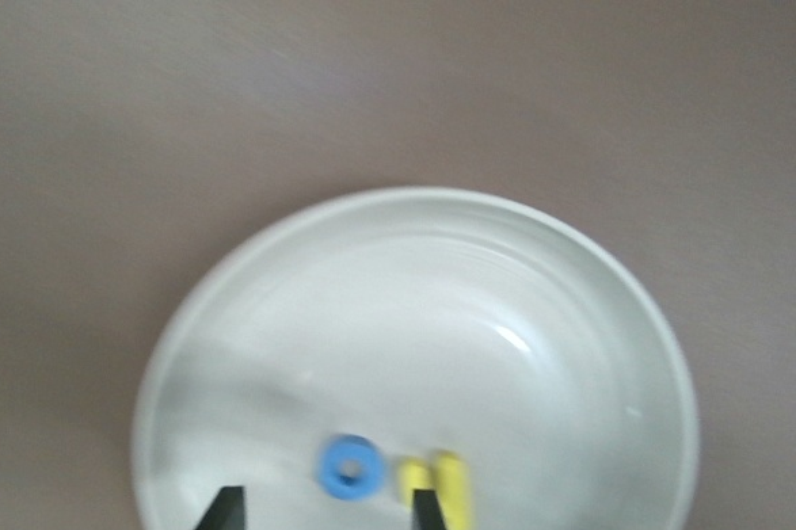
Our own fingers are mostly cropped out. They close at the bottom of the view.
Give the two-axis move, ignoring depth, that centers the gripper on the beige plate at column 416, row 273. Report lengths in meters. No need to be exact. 0.03 m right / 0.08 m up
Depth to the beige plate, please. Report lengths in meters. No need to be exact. Roughly 0.19 m
